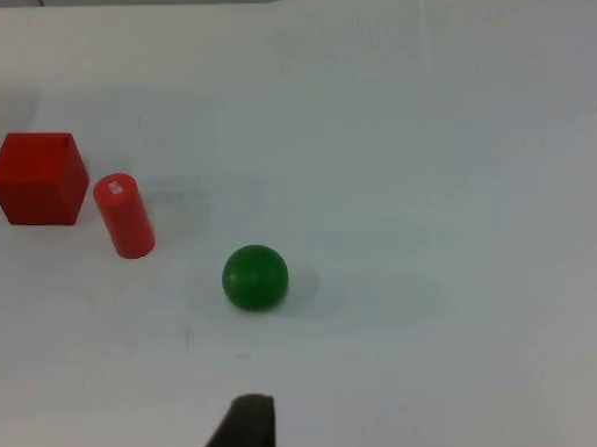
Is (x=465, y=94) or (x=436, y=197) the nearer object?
(x=436, y=197)

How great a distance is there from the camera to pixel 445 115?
1.943 feet

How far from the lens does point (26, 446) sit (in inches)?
16.18

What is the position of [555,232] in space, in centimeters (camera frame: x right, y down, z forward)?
(18.2, 0.7, 50.2)

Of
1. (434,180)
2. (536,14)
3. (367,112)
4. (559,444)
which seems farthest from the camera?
(536,14)

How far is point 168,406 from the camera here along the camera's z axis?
0.423m

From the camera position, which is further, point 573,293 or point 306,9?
point 306,9

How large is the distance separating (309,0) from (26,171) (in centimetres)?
35.1

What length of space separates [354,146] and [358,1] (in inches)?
8.34

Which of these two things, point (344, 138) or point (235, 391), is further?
point (344, 138)

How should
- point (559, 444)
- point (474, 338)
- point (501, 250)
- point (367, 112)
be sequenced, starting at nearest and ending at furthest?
point (559, 444)
point (474, 338)
point (501, 250)
point (367, 112)

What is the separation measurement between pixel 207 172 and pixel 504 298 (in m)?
0.245

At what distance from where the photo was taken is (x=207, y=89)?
2.067 ft

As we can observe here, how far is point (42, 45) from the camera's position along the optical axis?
26.95 inches

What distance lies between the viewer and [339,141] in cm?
57.7

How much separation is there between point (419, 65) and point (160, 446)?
0.403 m

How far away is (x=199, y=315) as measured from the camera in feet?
1.536

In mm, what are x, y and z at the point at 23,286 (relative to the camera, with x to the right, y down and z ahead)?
(-189, 43, 491)

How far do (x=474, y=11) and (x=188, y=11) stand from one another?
0.279 m

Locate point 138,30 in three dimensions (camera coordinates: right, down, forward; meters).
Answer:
(-0.154, -0.186, 0.695)

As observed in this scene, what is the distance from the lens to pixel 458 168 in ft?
1.804

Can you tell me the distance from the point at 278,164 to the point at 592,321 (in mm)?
257

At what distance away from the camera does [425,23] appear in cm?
68.4
